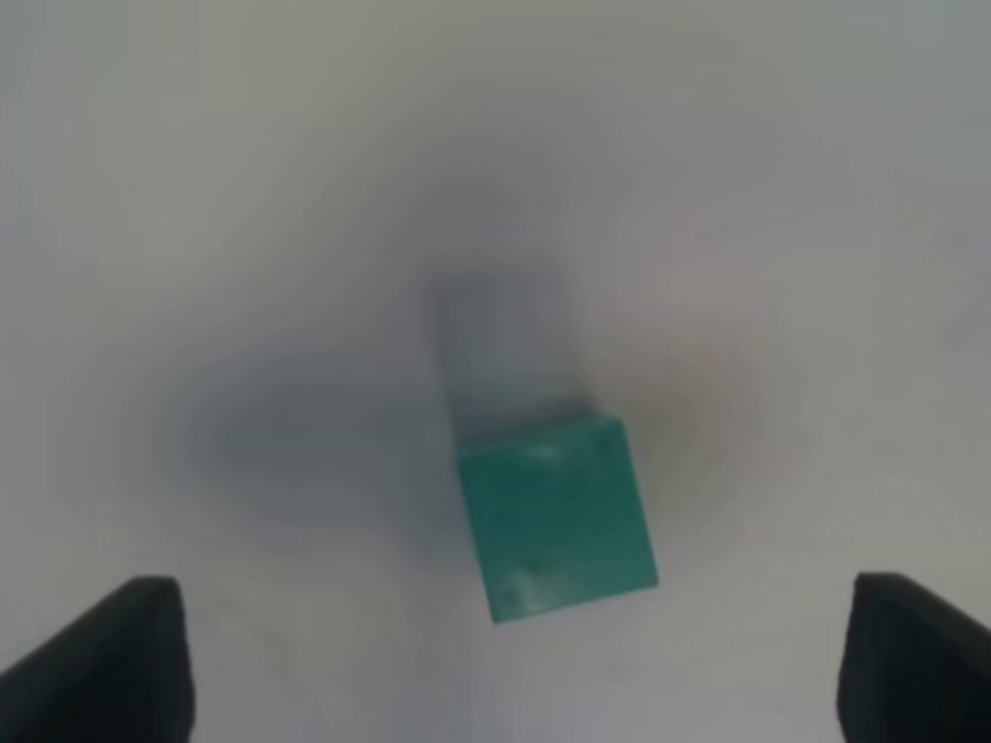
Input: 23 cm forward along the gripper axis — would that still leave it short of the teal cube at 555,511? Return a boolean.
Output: false
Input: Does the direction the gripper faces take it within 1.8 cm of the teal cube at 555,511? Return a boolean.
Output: false
